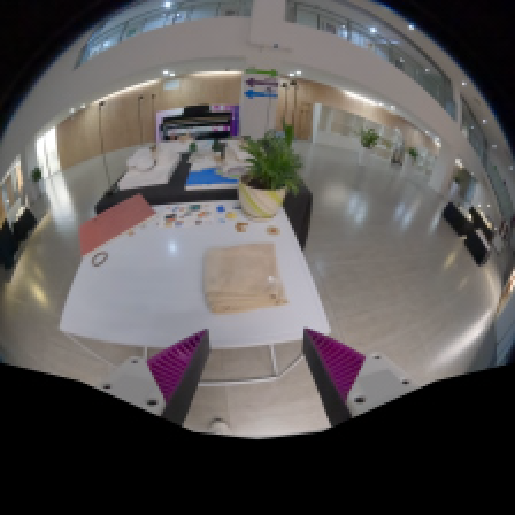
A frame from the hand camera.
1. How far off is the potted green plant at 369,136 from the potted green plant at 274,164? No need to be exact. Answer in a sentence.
In the real scene, the potted green plant at 274,164 and the potted green plant at 369,136 are separated by 493 cm, point to point.
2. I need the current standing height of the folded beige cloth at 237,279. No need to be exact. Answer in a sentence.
In this pose, the height of the folded beige cloth at 237,279 is 4 cm.
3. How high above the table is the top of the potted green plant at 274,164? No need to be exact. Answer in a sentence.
Measured up from the table, the highest point of the potted green plant at 274,164 is at 30 cm.
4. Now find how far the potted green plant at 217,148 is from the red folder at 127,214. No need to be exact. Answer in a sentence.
Taking depth into account, the red folder at 127,214 and the potted green plant at 217,148 are 107 cm apart.
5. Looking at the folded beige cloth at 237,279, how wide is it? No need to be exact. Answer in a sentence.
To fit around the folded beige cloth at 237,279, the fingers should spread 21 cm.
